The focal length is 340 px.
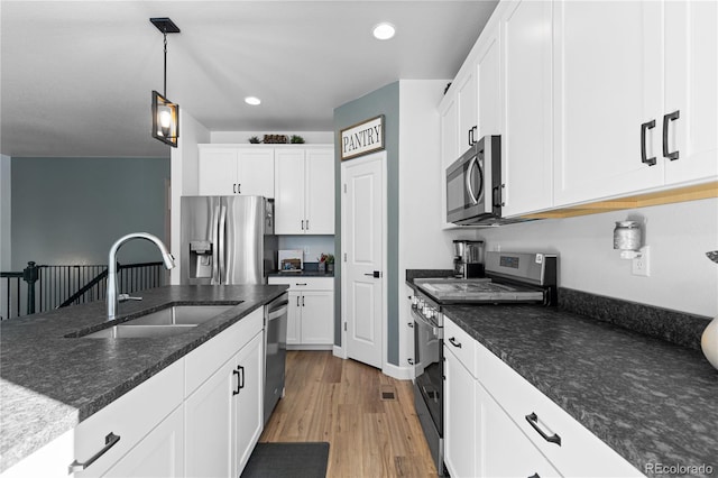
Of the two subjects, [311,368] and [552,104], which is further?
[311,368]

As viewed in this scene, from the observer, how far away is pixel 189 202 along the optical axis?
388cm

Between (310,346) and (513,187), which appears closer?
(513,187)

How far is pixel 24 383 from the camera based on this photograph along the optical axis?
2.57ft

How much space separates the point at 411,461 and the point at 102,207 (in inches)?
255

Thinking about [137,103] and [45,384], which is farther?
[137,103]

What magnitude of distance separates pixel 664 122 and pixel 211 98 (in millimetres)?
3797

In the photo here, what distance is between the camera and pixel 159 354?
1.01 meters

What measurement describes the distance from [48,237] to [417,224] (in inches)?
256

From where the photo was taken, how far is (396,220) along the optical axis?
3.16 meters

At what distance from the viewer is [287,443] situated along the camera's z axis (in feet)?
6.88

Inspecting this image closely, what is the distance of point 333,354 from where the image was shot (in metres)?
3.81

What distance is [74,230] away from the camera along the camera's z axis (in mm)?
5938

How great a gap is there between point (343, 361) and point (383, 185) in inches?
73.4

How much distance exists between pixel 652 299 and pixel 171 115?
2.74 metres

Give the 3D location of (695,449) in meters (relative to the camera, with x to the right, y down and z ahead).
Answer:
(0.53, 0.33, 0.54)

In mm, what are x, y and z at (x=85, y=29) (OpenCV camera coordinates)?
(-1912, -1464, 2402)

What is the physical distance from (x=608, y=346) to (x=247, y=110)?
13.0 feet

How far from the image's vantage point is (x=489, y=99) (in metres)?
1.91

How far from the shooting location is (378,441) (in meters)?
2.11

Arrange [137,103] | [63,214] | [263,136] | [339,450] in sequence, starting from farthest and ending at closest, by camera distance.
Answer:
[63,214] → [263,136] → [137,103] → [339,450]

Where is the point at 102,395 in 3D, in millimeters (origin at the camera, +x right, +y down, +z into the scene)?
(-546, 334, 731)

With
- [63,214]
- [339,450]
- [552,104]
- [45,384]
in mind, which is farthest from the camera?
[63,214]
